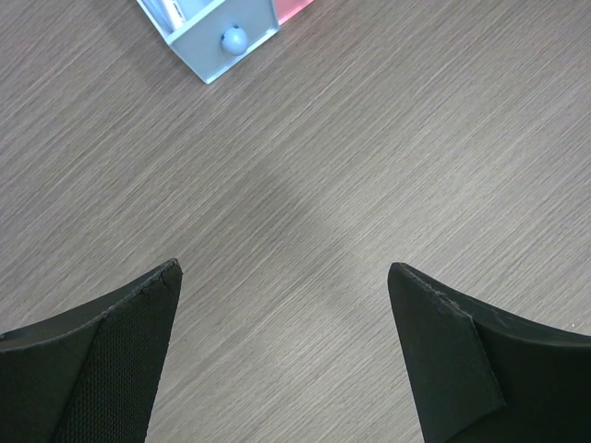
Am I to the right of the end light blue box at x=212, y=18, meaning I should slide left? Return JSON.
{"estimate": true}
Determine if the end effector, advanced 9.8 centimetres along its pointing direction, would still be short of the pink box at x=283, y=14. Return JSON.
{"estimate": true}
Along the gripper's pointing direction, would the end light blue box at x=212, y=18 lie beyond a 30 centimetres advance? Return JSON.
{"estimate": false}
